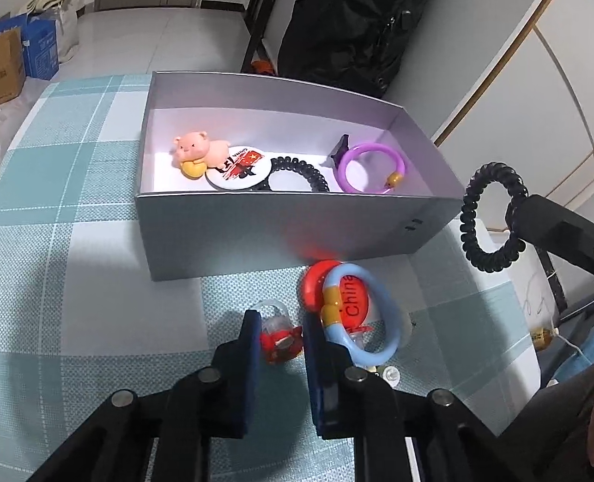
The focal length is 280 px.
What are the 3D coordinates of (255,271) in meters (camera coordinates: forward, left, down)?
(0.149, 0.022, 0.016)

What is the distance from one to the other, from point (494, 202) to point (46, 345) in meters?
0.96

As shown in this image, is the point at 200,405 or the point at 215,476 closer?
the point at 200,405

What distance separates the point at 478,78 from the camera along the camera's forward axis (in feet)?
1.00

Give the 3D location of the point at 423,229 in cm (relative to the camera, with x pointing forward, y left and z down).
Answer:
(16.8, -8.1, -0.7)

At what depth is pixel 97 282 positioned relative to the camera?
0.11m

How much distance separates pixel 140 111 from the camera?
187 mm

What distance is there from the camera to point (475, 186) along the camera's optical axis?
0.395ft

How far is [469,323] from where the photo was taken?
18.3 centimetres

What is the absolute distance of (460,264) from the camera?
215mm

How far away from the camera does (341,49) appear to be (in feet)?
1.30

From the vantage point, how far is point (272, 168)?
0.19 m

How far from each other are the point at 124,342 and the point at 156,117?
0.13 metres

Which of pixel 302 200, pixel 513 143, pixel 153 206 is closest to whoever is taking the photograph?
pixel 153 206

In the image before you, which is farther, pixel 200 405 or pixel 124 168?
pixel 124 168

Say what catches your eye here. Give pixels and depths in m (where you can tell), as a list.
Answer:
- black bag (355, 16): 0.338 m
- pink pig charm (198, 151): 0.157 m
- grey open box (281, 233): 0.122 m
- red disc (320, 281): 0.151 m
- round badge (237, 166): 0.173 m
- black coil hair tie (300, 170)

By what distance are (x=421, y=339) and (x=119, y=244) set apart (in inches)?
7.30

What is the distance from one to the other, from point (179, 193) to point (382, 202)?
0.08 metres
